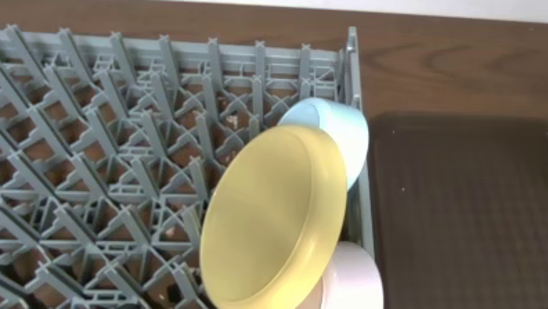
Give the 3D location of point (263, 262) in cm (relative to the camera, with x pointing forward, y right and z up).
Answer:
(35.4, -0.7, -8.4)

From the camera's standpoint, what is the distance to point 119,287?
0.454 metres

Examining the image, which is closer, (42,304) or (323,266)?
(323,266)

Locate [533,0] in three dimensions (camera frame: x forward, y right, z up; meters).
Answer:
(0.664, 0.409, 0.245)

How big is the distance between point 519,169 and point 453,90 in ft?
0.481

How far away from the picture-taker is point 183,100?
0.587m

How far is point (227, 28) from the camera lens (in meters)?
0.672

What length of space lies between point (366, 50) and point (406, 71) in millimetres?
67

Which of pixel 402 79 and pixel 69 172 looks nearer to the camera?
pixel 69 172

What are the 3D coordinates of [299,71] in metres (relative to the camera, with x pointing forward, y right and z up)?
(0.554, 0.033, 0.101)

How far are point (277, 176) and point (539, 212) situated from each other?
0.345 metres

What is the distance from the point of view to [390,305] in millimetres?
449

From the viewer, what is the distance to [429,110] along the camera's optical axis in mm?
594

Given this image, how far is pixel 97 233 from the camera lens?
0.491 m

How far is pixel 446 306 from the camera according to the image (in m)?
0.446

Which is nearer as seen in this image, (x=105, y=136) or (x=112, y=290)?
(x=112, y=290)

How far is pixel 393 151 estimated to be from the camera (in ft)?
1.808

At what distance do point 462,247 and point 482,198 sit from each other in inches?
2.86

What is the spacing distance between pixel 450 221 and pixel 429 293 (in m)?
0.092

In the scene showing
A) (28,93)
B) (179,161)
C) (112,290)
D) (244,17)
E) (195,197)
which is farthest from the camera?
(244,17)

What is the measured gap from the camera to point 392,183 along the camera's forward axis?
0.527 metres

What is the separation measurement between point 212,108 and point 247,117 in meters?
0.046

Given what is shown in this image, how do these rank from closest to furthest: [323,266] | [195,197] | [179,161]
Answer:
[323,266] → [195,197] → [179,161]
